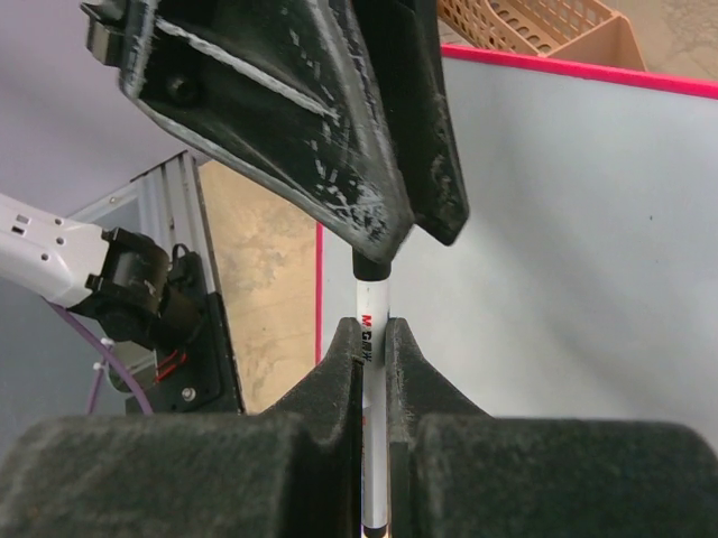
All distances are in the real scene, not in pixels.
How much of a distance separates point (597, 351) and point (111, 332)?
1.400ft

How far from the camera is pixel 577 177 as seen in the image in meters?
0.218

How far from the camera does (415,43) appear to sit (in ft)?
0.440

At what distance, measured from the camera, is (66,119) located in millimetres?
638

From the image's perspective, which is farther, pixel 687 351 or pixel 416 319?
pixel 416 319

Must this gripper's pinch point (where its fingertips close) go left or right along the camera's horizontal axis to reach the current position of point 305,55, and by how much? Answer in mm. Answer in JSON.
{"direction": "left", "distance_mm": 18}

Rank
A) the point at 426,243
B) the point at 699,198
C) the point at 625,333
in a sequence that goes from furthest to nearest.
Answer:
the point at 426,243 → the point at 625,333 → the point at 699,198

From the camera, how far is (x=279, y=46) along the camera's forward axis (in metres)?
0.117

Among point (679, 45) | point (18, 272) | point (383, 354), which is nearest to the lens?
point (383, 354)

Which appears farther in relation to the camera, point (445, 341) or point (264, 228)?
point (264, 228)

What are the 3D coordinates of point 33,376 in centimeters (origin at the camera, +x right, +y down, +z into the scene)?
(-40.6, 13.4, 61.9)

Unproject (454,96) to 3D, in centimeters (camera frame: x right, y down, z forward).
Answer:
(5.0, -8.9, 25.1)

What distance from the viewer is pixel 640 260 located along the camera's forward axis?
0.687ft

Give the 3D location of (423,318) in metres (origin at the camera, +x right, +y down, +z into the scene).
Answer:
(0.042, 0.032, 0.313)

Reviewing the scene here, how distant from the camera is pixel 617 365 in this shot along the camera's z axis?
231mm

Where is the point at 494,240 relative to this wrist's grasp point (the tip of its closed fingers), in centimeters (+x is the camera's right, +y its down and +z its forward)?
(6.6, -3.3, 10.6)

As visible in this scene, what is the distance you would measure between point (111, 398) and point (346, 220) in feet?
1.762

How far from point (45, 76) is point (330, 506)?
0.698 meters

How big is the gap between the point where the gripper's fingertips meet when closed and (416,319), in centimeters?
17.2

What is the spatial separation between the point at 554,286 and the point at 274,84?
0.582ft

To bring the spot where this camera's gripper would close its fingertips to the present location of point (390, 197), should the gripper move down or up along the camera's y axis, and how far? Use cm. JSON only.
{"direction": "up", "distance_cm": 3.4}

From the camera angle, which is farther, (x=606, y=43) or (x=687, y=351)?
(x=606, y=43)

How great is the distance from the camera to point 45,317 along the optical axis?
2.174 feet

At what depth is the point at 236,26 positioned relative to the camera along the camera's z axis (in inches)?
4.81

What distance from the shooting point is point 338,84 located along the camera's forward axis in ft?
0.366

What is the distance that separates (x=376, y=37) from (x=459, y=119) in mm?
124

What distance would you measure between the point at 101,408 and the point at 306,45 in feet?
1.831
